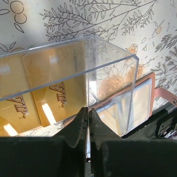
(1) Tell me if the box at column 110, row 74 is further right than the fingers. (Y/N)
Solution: Y
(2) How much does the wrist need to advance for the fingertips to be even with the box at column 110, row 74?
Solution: 7 cm along the approach axis.
